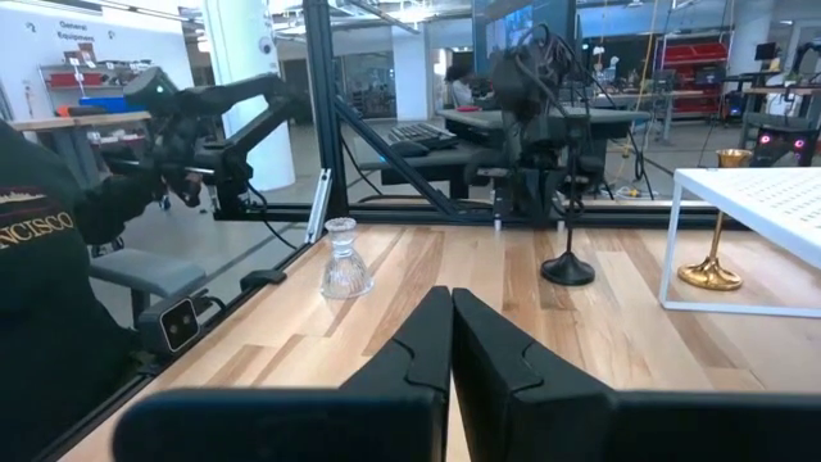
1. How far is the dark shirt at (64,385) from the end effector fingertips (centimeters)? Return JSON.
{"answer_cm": 44.3}
